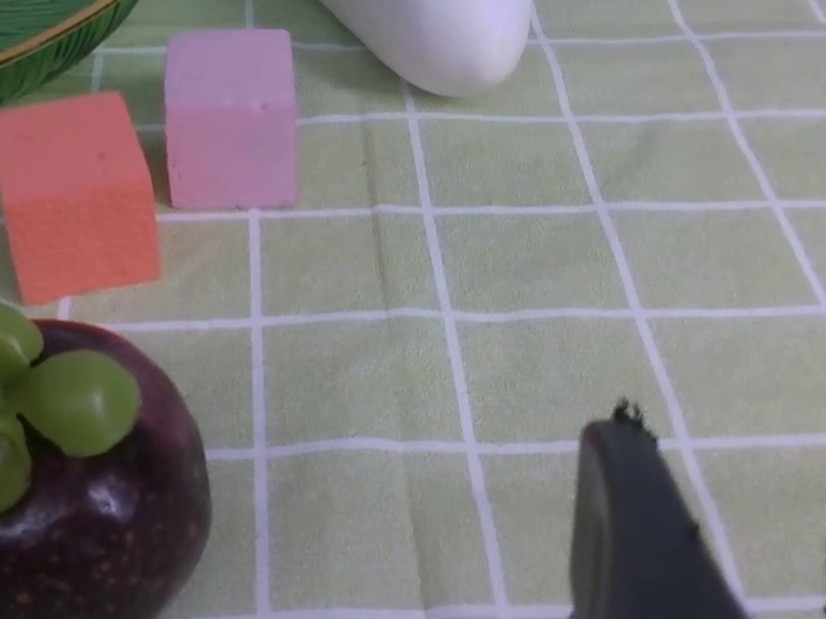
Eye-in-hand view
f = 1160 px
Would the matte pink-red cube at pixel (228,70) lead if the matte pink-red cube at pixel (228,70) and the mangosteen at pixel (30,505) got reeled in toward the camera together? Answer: no
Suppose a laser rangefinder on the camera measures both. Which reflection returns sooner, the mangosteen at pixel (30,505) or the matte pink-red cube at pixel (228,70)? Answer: the mangosteen
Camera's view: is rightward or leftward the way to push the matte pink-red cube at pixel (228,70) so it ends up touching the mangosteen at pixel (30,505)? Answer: leftward
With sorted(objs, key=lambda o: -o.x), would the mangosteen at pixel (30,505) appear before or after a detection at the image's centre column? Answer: after
